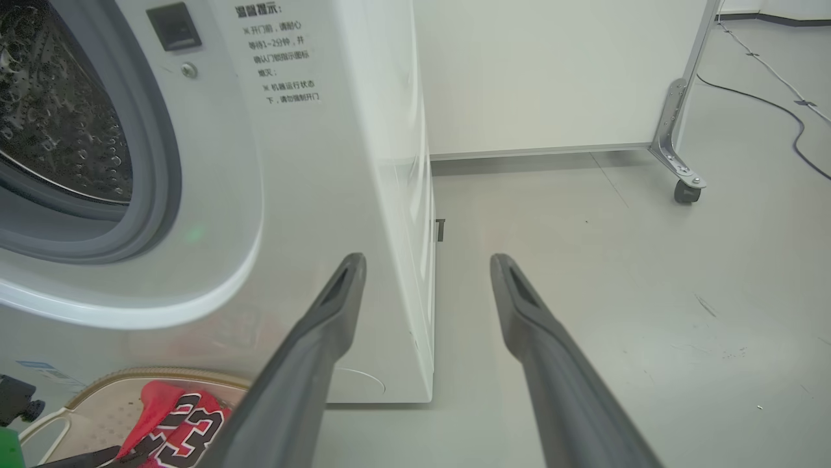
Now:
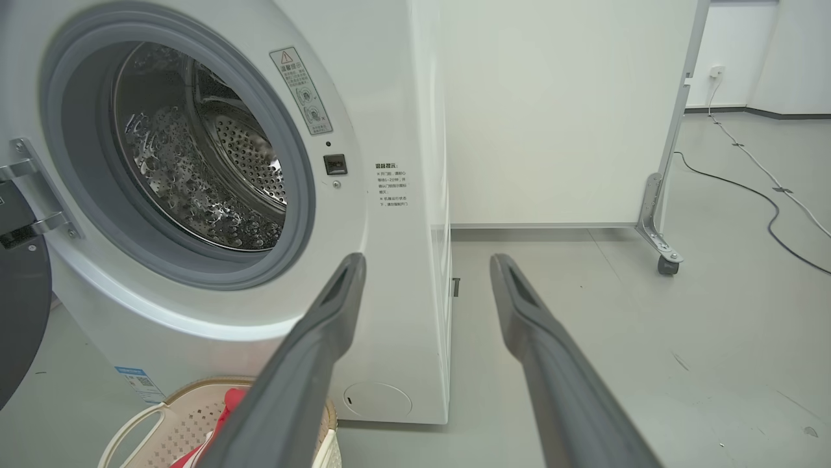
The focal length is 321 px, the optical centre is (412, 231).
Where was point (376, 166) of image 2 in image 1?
[240, 13]
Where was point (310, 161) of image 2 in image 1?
[129, 26]
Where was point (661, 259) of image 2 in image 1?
[679, 184]
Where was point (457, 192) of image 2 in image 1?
[438, 114]
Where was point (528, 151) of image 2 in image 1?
[526, 54]
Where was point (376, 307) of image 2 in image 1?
[310, 278]
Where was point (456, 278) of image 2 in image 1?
[440, 219]
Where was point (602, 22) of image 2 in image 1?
out of view
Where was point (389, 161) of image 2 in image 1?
[263, 3]
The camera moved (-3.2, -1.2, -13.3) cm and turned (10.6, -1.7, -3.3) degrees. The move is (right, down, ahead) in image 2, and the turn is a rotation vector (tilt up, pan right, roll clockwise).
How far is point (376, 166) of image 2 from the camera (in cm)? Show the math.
Same point in image 1: (240, 13)
Lens distortion: small
With the camera's turn undone = (240, 13) rotated by (-10.6, 1.7, 3.3) degrees = (278, 85)
Shift in x = 278 − 376 = -98 px
Pixels from centre = 278 − 412 = -134 px
Depth = (focal length × move right − pixels from centre × move ahead) ÷ shift = (321 × (-3.2) − (-134) × (-13.3)) ÷ (-98) = (-1027.2 − 1782.2) ÷ (-98) = -2809.4 ÷ (-98) = 28.7 cm
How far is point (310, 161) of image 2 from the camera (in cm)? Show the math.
Same point in image 1: (129, 26)
Lens distortion: too large to triangulate
Depth by eye ≈ 30.5 cm
